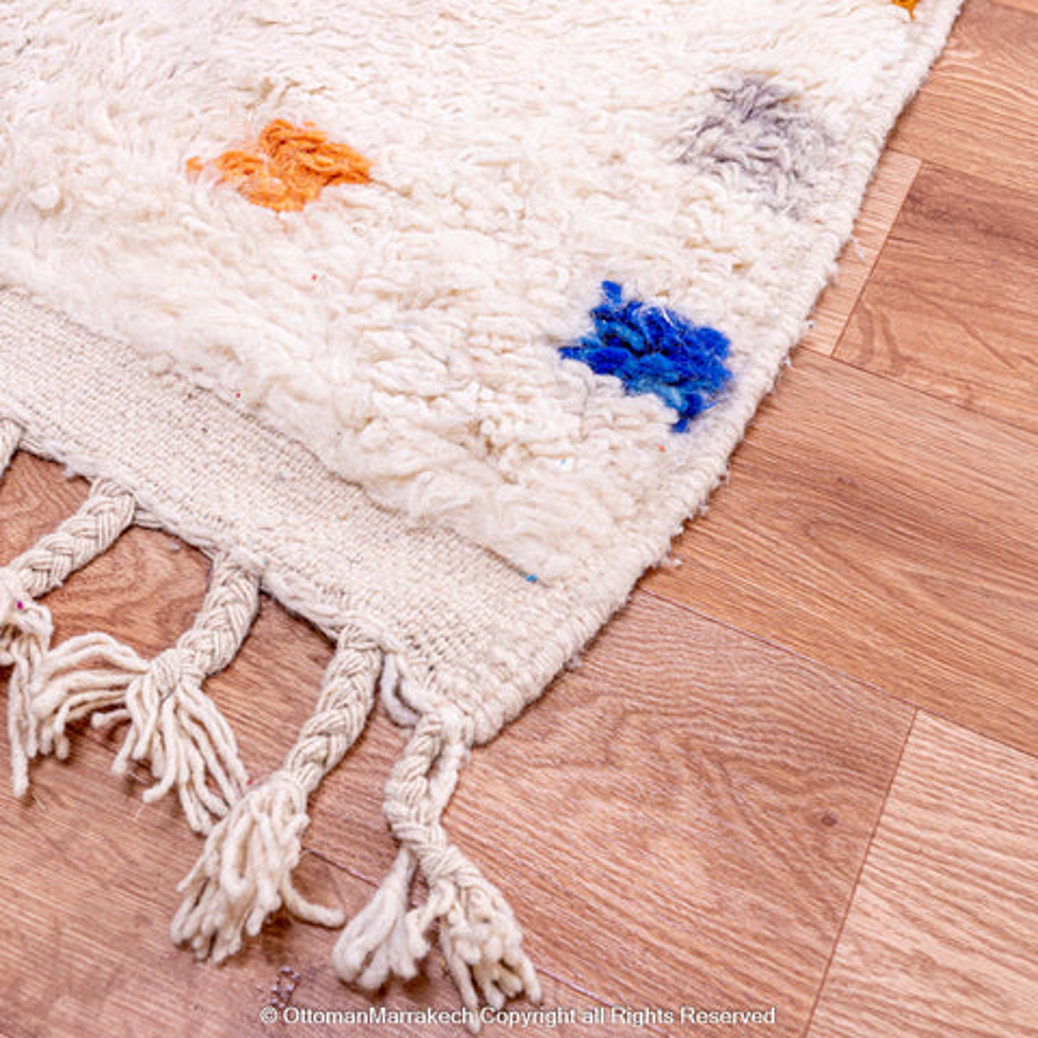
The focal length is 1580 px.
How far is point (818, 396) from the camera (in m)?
0.742
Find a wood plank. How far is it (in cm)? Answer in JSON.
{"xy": [861, 251], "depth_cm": 78.3}
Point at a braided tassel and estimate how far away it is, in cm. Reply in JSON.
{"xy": [275, 820], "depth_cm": 61.7}
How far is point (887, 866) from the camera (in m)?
0.637
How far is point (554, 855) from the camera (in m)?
0.636
